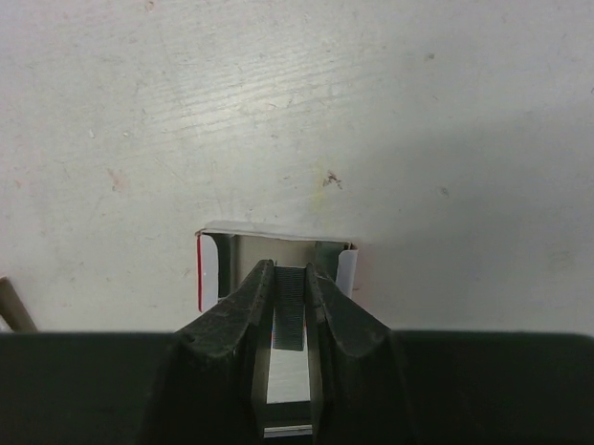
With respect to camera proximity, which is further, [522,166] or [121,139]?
[121,139]

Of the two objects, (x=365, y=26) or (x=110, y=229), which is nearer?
(x=365, y=26)

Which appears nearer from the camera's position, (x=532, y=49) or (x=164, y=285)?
(x=532, y=49)

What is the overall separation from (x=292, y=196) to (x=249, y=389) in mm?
108

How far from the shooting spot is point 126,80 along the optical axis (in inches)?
6.46

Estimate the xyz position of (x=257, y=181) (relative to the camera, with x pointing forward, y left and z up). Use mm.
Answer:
(165, 17, 18)

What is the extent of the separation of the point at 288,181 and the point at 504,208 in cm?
8.9

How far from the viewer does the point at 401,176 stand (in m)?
0.155

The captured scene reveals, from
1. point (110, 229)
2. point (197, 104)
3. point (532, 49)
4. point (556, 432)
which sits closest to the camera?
point (556, 432)

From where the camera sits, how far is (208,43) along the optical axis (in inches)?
6.10

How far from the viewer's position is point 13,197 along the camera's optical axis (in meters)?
0.187

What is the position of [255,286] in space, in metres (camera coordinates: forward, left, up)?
(0.112, 0.012, -0.019)

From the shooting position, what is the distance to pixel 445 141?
0.149 metres

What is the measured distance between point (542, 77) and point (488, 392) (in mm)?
149

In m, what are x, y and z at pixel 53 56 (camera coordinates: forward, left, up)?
(0.167, 0.109, 0.074)

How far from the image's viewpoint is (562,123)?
141 mm

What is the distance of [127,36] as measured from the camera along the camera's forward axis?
0.160 meters

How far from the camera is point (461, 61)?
14.2 cm

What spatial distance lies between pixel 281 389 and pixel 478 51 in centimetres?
17.3

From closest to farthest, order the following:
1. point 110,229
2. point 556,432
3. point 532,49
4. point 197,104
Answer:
1. point 556,432
2. point 532,49
3. point 197,104
4. point 110,229

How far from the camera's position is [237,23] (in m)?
0.151

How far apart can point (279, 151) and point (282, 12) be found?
0.054 m

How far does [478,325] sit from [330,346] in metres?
0.121
